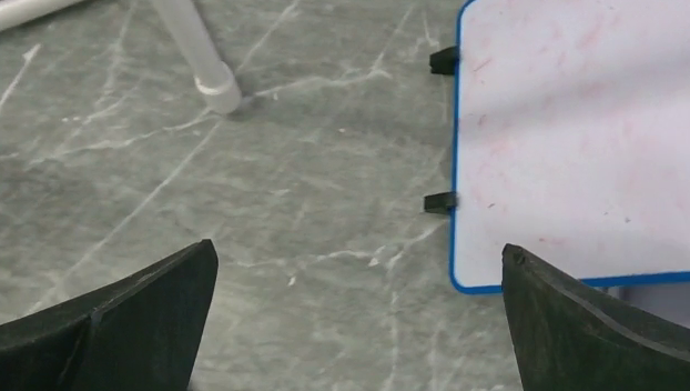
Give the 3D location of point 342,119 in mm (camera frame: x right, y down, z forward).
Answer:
(-2, -76, 482)

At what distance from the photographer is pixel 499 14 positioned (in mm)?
447

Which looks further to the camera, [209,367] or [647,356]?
[209,367]

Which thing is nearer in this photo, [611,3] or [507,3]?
[611,3]

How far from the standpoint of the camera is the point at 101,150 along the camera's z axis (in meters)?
0.479

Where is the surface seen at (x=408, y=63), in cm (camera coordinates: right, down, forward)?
(6.7, -13.8, 50.2)

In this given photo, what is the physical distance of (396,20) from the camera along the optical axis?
0.520 meters

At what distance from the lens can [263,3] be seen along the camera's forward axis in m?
0.532

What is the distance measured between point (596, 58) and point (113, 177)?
43.4 cm

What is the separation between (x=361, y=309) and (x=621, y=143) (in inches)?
9.61

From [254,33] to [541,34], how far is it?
29.2 cm

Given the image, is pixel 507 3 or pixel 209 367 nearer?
pixel 209 367

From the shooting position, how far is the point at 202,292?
5.53 inches

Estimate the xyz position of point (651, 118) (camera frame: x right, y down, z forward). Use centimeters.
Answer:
(20.4, -5.1, 30.5)

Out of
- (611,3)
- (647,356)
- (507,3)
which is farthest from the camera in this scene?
(507,3)

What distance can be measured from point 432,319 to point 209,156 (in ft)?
0.851

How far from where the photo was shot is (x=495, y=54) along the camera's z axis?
43.8cm

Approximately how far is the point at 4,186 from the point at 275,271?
0.890 ft

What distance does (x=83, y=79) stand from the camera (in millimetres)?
506

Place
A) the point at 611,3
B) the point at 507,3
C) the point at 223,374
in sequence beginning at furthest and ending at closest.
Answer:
the point at 507,3 → the point at 223,374 → the point at 611,3

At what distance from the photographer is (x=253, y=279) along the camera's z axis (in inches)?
17.02

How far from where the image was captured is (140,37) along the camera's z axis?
1.710 feet

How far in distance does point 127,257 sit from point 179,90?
0.567 feet
